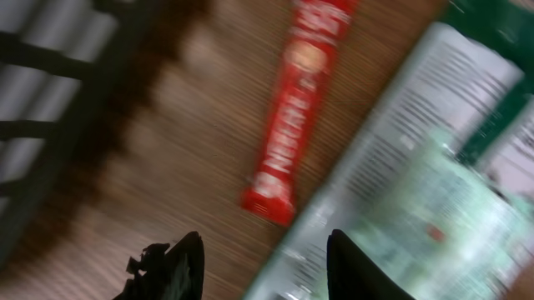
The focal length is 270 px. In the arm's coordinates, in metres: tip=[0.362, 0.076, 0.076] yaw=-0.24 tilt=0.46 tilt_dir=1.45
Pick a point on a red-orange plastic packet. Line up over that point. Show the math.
Red-orange plastic packet: pixel (323, 17)
Where the gripper would land: (273, 202)
Gap right in the image ≈ 0.030 m
Gap up in the image ≈ 0.121 m
Image right, in the arm's axes = (cos(yaw), sin(yaw)) = (cos(-0.24), sin(-0.24)) = (0.971, -0.238)
Image up, in the arm's axes = (-sin(yaw), cos(yaw)) = (0.238, 0.971)
Move = gap right · image right + gap up · image up = 0.030 · (0.971, -0.238) + 0.121 · (0.238, 0.971) = (0.058, 0.110) m
Target = tip + move = (0.362, 0.076) + (0.058, 0.110) = (0.420, 0.186) m
Length of the move = √(0.058² + 0.110²) = 0.124 m
Already lined up (within 0.02 m)? 0.124 ≥ 0.02, so no
